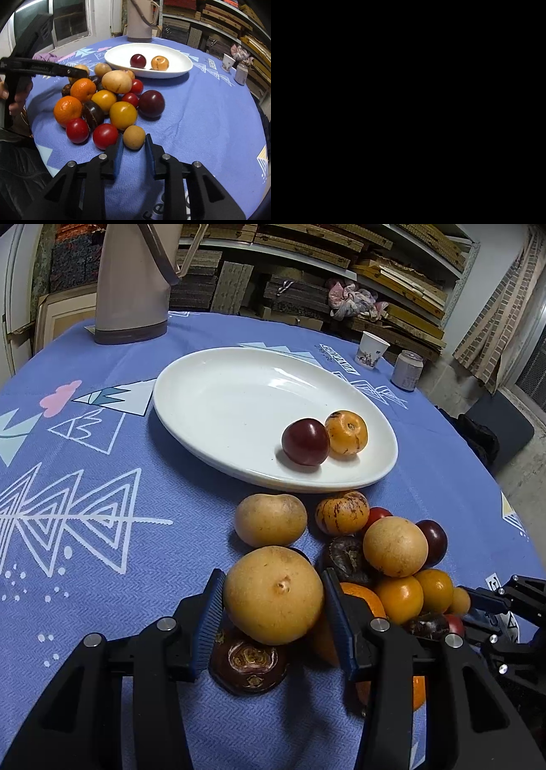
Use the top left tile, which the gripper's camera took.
Please check if the small brown fruit at (134,137)'s width goes beyond 0.4 inches.
Answer:
yes
What's the camera's distance to the small brown fruit at (134,137) in inches?
Answer:
4.2
